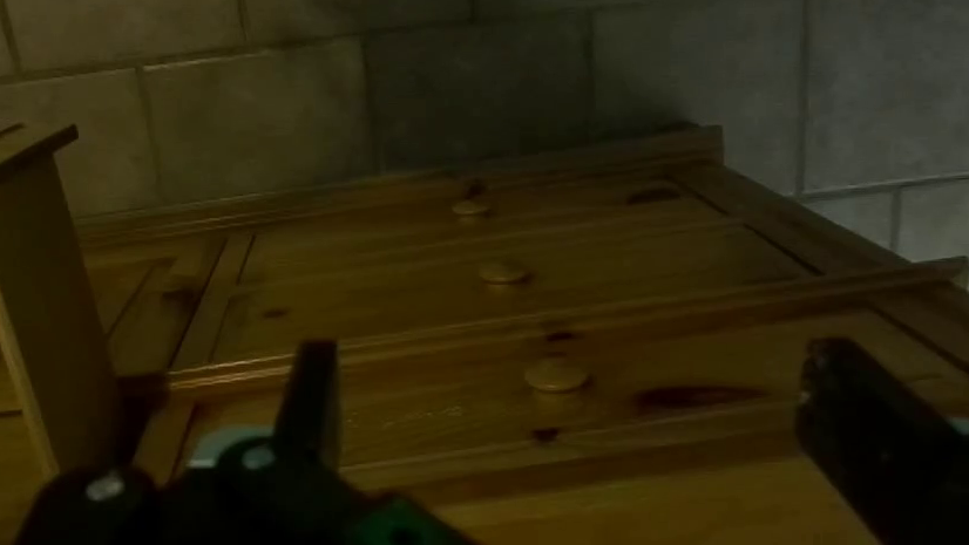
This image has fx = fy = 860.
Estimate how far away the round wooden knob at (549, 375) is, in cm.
59.5
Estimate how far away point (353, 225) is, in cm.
104.1
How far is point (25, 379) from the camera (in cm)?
50.5
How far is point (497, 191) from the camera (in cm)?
110.5
